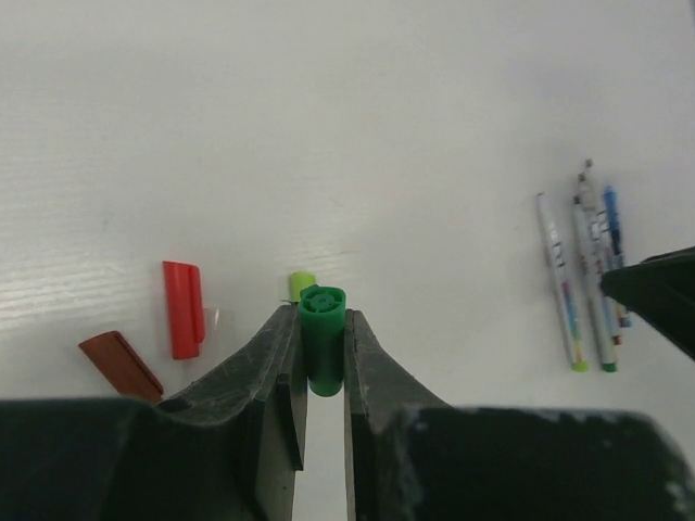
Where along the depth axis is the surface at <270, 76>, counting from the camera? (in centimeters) 24.0 cm.
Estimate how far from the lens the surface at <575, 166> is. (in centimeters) 37.3 cm.
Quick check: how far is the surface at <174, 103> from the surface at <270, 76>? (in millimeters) 54 mm.
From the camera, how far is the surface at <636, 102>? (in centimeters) 44.3 cm.
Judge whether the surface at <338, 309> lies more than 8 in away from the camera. No.
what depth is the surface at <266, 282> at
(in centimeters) 22.2 cm.
